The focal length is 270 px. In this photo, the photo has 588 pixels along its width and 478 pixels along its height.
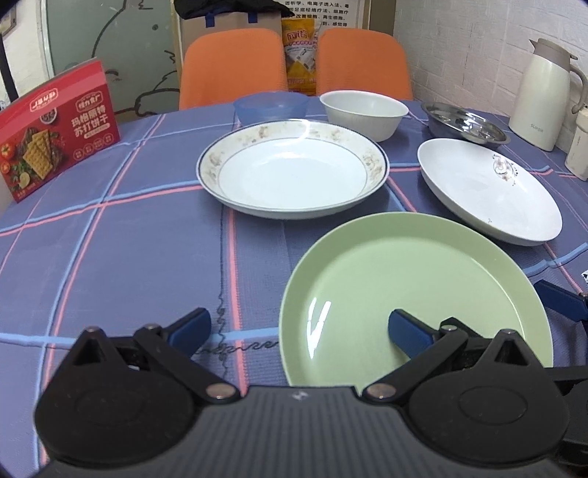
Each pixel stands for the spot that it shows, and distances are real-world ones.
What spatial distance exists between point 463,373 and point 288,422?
0.048 meters

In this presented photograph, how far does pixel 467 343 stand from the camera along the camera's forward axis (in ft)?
0.275

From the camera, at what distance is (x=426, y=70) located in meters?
0.896

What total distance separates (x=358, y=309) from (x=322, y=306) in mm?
22

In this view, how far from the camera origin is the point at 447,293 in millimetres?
166

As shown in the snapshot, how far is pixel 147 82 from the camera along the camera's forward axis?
106.6cm

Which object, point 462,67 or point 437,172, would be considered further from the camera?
point 462,67

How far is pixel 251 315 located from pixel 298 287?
3.3cm

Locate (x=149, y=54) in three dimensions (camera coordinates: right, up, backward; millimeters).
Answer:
(-778, 954, -963)

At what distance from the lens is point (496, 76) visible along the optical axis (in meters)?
0.555

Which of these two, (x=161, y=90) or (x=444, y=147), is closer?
(x=444, y=147)

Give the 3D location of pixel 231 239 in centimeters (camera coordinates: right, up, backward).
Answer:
(-5.4, 0.4, -20.0)

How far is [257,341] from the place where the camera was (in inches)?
5.71

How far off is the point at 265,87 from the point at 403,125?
555 millimetres

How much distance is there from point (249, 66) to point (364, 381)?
883mm

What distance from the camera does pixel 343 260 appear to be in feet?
0.599

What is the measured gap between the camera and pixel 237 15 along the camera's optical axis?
78.4 cm

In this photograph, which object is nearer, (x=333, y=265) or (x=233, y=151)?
(x=333, y=265)

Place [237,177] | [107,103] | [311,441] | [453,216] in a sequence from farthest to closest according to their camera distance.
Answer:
[107,103] → [237,177] → [453,216] → [311,441]

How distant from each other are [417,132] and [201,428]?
417 mm

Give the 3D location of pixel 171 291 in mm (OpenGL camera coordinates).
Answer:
(-88, -32, -165)

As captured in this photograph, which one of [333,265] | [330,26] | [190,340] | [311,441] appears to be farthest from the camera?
[330,26]

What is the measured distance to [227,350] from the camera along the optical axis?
14.0 cm
